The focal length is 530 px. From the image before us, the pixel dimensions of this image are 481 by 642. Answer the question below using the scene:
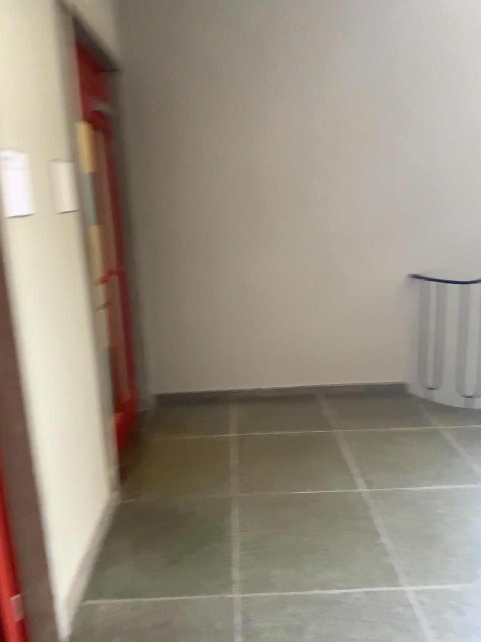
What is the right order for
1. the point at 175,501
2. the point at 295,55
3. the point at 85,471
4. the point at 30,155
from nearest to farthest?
1. the point at 30,155
2. the point at 85,471
3. the point at 175,501
4. the point at 295,55

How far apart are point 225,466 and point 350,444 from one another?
82 centimetres

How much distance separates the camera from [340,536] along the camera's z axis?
244cm

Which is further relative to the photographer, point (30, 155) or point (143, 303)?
point (143, 303)

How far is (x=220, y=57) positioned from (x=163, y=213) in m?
1.13

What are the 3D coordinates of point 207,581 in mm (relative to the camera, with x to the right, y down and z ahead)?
(-137, 1073, 2180)

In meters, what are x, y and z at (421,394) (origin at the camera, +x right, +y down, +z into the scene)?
(1.40, 0.58, 4.15)

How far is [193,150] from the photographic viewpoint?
3.80 metres

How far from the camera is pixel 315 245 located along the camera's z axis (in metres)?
3.98

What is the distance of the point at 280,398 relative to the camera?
4.15 m

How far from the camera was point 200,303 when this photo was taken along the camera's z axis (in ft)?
13.3

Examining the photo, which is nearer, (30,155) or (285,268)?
(30,155)

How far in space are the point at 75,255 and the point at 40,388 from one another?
2.49 ft

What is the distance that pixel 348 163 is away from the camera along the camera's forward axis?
3848mm

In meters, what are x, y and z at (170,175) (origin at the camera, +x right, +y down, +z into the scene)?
(-0.51, -1.03, 3.83)

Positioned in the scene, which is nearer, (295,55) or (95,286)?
(95,286)

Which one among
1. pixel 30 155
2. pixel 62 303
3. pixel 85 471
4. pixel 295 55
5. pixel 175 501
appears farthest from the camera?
pixel 295 55

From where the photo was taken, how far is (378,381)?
422cm

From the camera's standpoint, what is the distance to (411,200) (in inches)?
154

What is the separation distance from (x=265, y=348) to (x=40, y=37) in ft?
8.60

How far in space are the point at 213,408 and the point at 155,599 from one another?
1992 millimetres

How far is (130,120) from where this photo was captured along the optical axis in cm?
372

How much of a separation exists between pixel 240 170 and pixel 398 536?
260 cm
